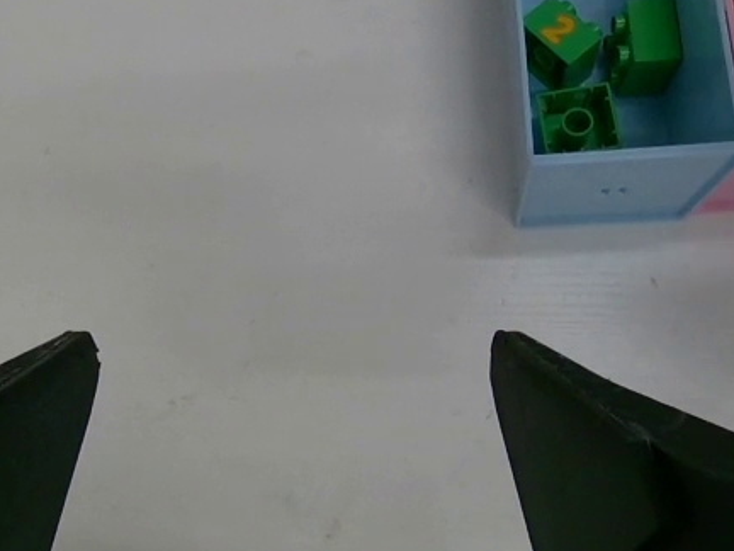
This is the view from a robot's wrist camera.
Operator: would moving the gripper left put more distance between it and the green brick @ [643, 46]? Reply YES or NO.
Robot: YES.
Operator: Will moving the gripper forward by 200 mm overshoot the green brick @ [643, 46] at the fingertips? Reply YES or NO.
Robot: YES.
